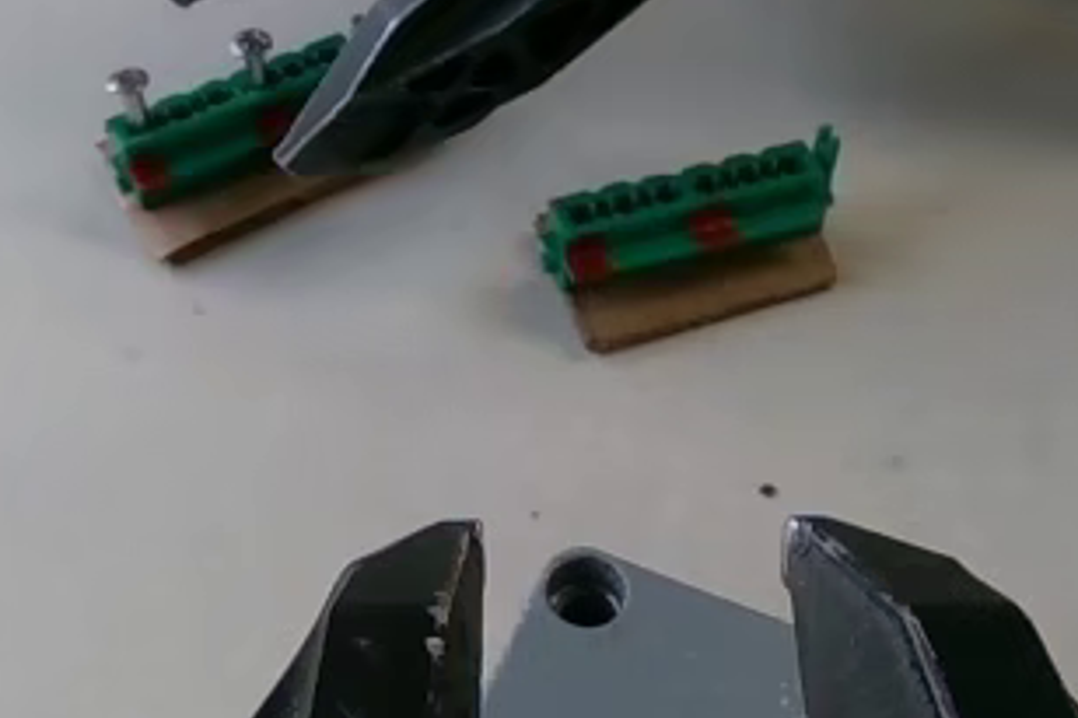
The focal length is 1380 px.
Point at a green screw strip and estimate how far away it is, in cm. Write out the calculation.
Position in the image: (698, 211)
Endpoints: (544, 253), (831, 177)
Size in the image = √((831 − 544)² + (253 − 177)²) = 297 px
True size ≈ 4.8 cm
Depth = focal length × true size ÷ size in the image = 1380 × 4.8 ÷ 297 = 22.3 cm
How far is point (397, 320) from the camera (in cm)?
22.5
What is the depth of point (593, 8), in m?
0.21
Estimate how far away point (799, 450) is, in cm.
21.1
